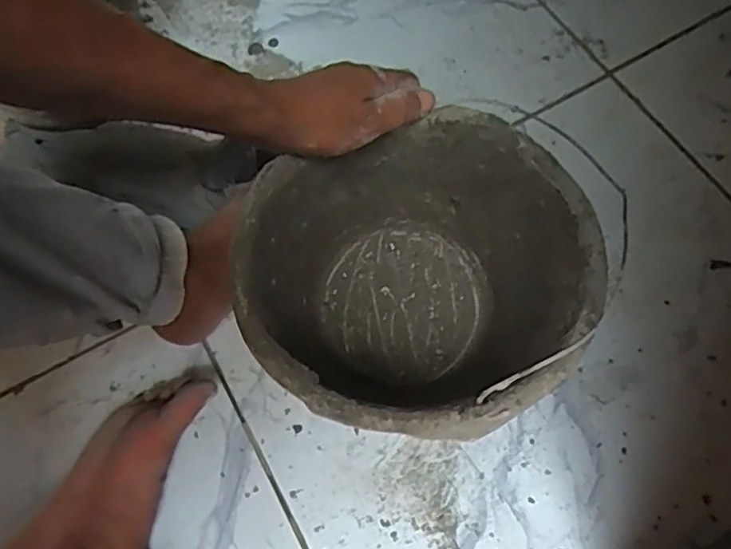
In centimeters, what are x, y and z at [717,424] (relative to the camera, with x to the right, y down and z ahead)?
(29.1, 12.4, 50.5)

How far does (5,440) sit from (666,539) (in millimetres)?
559

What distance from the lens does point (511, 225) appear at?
0.494 meters

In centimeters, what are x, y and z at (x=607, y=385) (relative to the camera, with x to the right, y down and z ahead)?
(20.8, 9.6, 52.4)

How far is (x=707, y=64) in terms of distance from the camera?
0.655m

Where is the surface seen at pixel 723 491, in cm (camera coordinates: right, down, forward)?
(28.4, 17.2, 48.4)

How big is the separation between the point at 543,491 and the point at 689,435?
0.429ft

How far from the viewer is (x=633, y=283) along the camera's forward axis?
0.558 metres

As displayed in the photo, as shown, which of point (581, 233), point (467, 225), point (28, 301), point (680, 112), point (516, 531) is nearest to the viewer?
point (28, 301)

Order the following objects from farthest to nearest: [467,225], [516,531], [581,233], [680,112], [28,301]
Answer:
[680,112]
[467,225]
[516,531]
[581,233]
[28,301]

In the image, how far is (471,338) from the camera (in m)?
0.538

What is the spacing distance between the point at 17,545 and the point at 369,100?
41.2cm

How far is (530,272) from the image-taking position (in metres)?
0.494

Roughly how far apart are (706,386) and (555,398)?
12.8cm

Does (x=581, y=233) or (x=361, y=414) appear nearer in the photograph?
(x=361, y=414)

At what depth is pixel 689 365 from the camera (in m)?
0.527

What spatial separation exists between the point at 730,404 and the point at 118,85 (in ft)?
1.695

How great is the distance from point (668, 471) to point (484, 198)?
0.266 metres

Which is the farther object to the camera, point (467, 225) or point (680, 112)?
point (680, 112)

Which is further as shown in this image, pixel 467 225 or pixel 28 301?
pixel 467 225

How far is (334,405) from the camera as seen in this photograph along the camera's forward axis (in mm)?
374

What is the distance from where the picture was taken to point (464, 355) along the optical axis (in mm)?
534

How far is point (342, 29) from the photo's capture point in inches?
27.65
